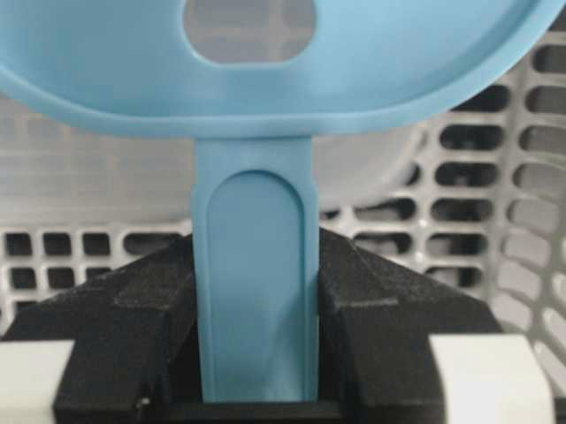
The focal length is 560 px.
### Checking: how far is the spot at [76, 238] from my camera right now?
21.0 centimetres from the camera.

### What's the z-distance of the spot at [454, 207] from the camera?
That's 21.5 centimetres.

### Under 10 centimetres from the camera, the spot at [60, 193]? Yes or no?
No

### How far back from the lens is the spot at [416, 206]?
21.1 centimetres from the camera.

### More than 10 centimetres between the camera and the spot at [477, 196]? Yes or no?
Yes

